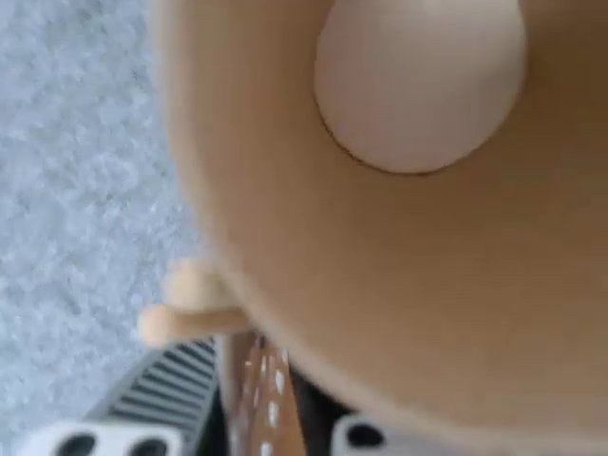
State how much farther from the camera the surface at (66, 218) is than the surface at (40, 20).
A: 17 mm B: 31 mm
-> B
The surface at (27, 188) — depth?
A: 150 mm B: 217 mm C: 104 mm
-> B
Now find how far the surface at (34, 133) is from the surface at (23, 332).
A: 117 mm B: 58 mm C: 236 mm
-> A
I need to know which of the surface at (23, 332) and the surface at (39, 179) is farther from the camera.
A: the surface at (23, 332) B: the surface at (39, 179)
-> A
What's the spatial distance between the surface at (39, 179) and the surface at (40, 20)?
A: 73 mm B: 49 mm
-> A
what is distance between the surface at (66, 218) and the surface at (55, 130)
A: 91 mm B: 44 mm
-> B
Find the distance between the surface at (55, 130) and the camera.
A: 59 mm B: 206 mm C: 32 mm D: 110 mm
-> B
